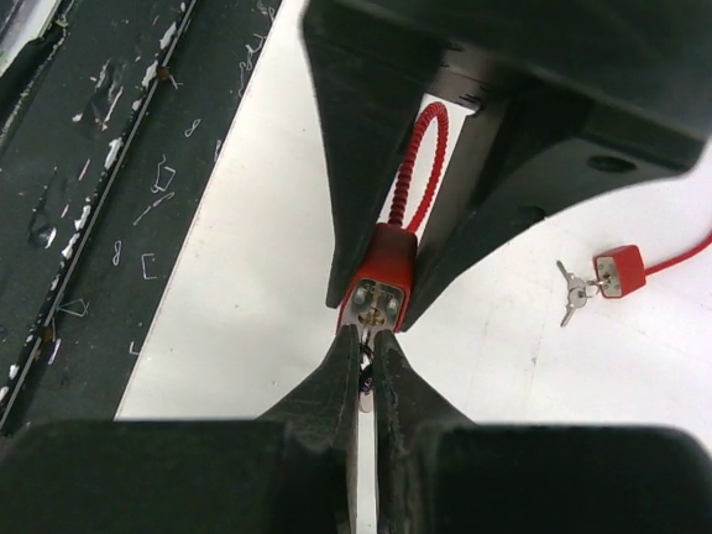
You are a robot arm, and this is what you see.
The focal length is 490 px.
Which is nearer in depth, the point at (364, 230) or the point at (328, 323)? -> That would be the point at (364, 230).
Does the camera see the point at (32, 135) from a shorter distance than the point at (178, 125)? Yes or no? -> yes
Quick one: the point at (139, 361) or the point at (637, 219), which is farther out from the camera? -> The point at (637, 219), by depth.
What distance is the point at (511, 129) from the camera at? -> Depth: 10.7 cm.
